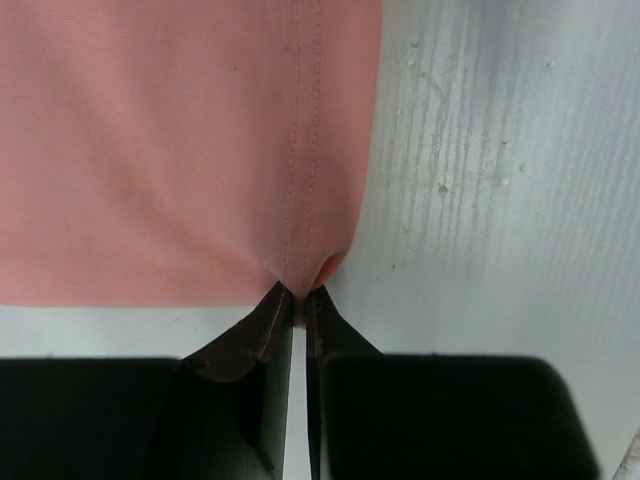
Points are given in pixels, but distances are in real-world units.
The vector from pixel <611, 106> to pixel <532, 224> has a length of 4 centimetres.
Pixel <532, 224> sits 14 centimetres from the camera.
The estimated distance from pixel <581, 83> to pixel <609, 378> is 13 centimetres.
